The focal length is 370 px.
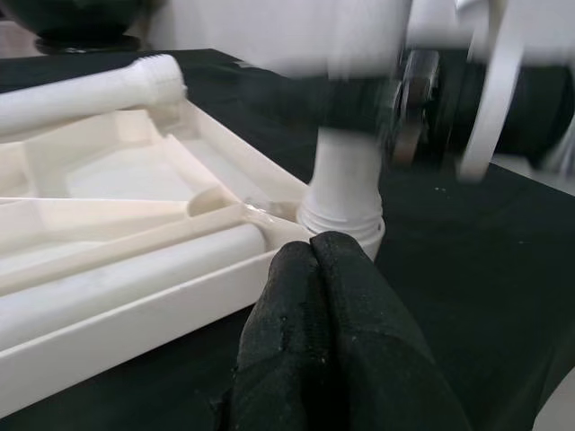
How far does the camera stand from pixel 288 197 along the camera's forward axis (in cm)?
30.8

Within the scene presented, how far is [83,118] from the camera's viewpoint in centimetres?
37.2

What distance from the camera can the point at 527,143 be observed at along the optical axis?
0.156m

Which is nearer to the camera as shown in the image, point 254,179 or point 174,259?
point 174,259

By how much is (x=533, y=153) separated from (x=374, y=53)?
0.084 meters

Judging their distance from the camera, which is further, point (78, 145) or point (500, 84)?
point (78, 145)

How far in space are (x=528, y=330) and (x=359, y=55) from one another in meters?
0.210

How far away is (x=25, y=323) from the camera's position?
174 millimetres

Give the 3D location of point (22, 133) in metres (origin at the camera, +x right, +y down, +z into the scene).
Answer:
(-0.253, -0.079, 0.338)

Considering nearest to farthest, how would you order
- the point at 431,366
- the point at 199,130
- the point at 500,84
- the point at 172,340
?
the point at 431,366, the point at 500,84, the point at 172,340, the point at 199,130

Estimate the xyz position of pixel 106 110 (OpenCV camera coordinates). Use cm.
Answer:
(-19.6, -11.3, 38.2)

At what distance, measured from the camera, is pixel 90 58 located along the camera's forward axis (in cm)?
77.6

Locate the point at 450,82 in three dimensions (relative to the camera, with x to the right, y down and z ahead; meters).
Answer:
(0.068, -0.057, 0.153)

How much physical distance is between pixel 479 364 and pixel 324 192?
139mm

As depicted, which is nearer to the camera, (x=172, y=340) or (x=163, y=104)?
(x=172, y=340)

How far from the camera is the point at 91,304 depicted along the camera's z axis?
18.9 centimetres

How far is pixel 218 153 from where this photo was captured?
1.354 ft

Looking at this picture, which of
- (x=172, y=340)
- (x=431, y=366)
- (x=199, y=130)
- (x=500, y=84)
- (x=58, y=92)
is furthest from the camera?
(x=199, y=130)

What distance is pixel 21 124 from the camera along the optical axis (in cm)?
33.4

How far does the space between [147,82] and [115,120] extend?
0.055 meters

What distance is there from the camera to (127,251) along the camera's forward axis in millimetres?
220

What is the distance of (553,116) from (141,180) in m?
0.327

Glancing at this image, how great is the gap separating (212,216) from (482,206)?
0.274 meters
